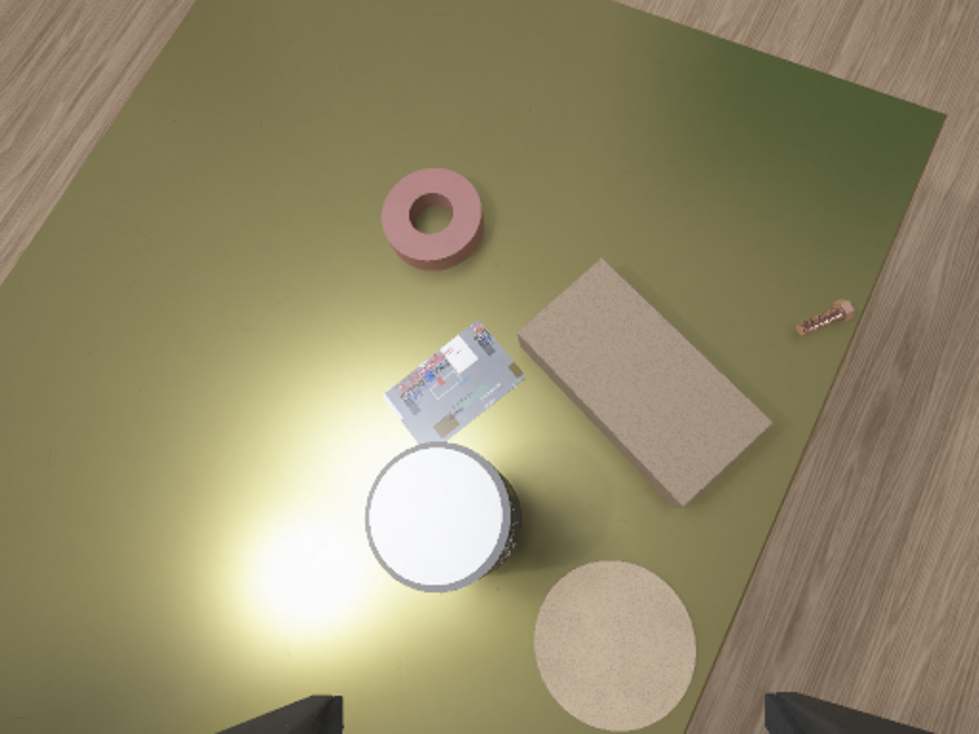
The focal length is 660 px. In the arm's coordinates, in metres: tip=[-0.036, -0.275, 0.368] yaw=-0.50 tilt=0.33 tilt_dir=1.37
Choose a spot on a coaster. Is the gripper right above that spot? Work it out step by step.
Coaster: at (614, 645)
Spot straight below the gripper: (558, 578)
Gap right in the image ≈ 0.033 m
Gap up in the image ≈ -0.038 m
Image right, in the arm's axes = (cos(yaw), sin(yaw)) = (cos(-0.50), sin(-0.50)) = (0.878, -0.479)
Image up, in the arm's axes = (-sin(yaw), cos(yaw)) = (0.479, 0.878)
Move = gap right × image right + gap up × image up = 0.033 × (0.878, -0.479) + (-0.038) × (0.479, 0.878) = (0.011, -0.049) m
New position = tip + move = (-0.036, -0.275) + (0.011, -0.049) = (-0.025, -0.324) m
Distance to move = √(0.011² + (-0.049)²) = 0.050 m
Lined up (within 0.02 m)? 0.050 ≥ 0.02, so no
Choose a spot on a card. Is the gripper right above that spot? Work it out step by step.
Card: at (454, 387)
Spot straight below the gripper: (558, 578)
Gap right in the image ≈ -0.067 m
Gap up in the image ≈ 0.126 m
Image right, in the arm's axes = (cos(yaw), sin(yaw)) = (cos(-0.50), sin(-0.50)) = (0.878, -0.479)
Image up, in the arm's axes = (-sin(yaw), cos(yaw)) = (0.479, 0.878)
Move = gap right × image right + gap up × image up = -0.067 × (0.878, -0.479) + 0.126 × (0.479, 0.878) = (0.002, 0.143) m
New position = tip + move = (-0.036, -0.275) + (0.002, 0.143) = (-0.034, -0.132) m
Distance to move = √(0.002² + 0.143²) = 0.143 m
Lined up (within 0.02 m)? 0.143 ≥ 0.02, so no
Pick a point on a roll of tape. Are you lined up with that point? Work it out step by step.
Roll of tape: at (421, 197)
Spot straight below the gripper: (558, 578)
Gap right in the image ≈ -0.089 m
Gap up in the image ≈ 0.263 m
Image right, in the arm's axes = (cos(yaw), sin(yaw)) = (cos(-0.50), sin(-0.50)) = (0.878, -0.479)
Image up, in the arm's axes = (-sin(yaw), cos(yaw)) = (0.479, 0.878)
Move = gap right × image right + gap up × image up = -0.089 × (0.878, -0.479) + 0.263 × (0.479, 0.878) = (0.048, 0.274) m
New position = tip + move = (-0.036, -0.275) + (0.048, 0.274) = (0.012, -0.001) m
Distance to move = √(0.048² + 0.274²) = 0.278 m
Lined up (within 0.02 m)? 0.278 ≥ 0.02, so no
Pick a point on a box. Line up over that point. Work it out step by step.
Box: at (643, 383)
Spot straight below the gripper: (558, 578)
Gap right in the image ≈ 0.057 m
Gap up in the image ≈ 0.118 m
Image right, in the arm's axes = (cos(yaw), sin(yaw)) = (cos(-0.50), sin(-0.50)) = (0.878, -0.479)
Image up, in the arm's axes = (-sin(yaw), cos(yaw)) = (0.479, 0.878)
Move = gap right × image right + gap up × image up = 0.057 × (0.878, -0.479) + 0.118 × (0.479, 0.878) = (0.107, 0.076) m
New position = tip + move = (-0.036, -0.275) + (0.107, 0.076) = (0.071, -0.199) m
Distance to move = √(0.107² + 0.076²) = 0.131 m
Lined up before moving (within 0.02 m)? 0.131 ≥ 0.02, so no
